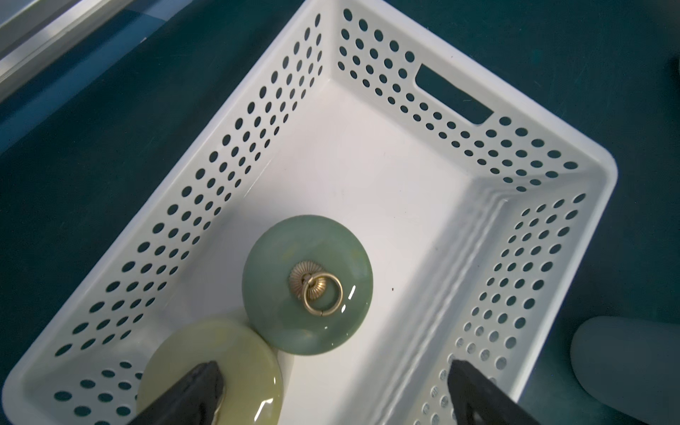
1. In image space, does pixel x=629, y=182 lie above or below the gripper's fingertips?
above
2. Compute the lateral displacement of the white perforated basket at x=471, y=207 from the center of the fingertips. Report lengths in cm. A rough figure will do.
right 14 centimetres
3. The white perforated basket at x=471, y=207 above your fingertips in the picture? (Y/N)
Y
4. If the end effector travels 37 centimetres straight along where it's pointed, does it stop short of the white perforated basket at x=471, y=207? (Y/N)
N
